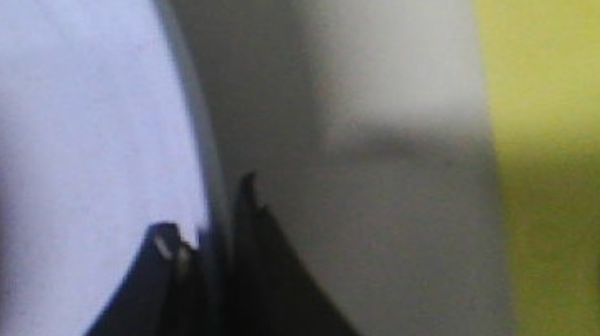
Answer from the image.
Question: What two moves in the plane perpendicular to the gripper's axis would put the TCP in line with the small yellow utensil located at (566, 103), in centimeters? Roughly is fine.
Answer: The gripper should go 5 cm right and 2 cm up.

